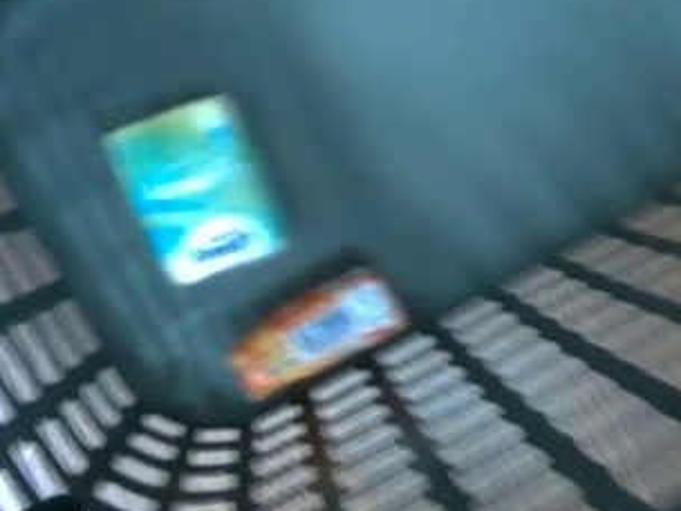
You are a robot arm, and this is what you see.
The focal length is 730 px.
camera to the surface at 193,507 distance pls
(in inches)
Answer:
11.4
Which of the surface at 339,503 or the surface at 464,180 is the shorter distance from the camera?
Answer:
surface at 339,503
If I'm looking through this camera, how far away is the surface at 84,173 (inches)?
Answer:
14.3
